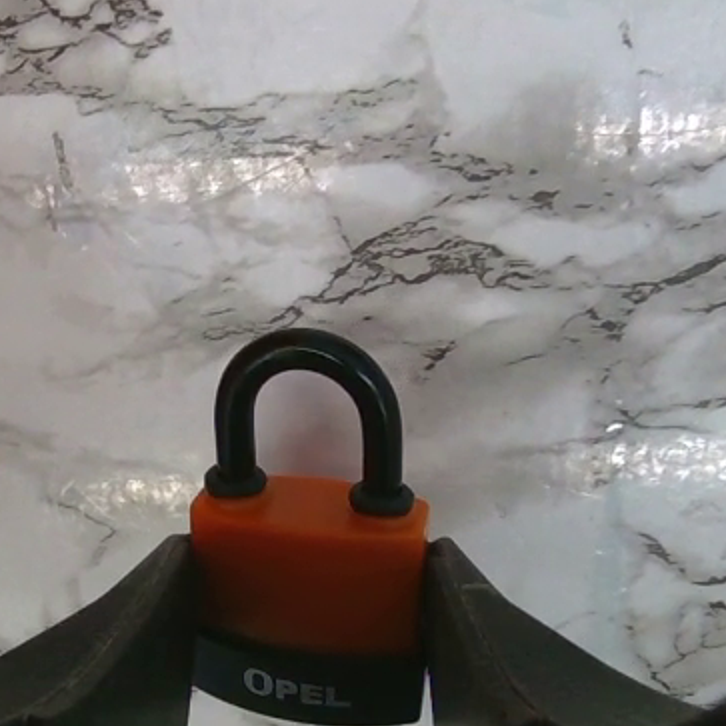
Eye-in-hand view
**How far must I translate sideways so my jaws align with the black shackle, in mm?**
3 mm to the left

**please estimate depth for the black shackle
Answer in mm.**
126 mm

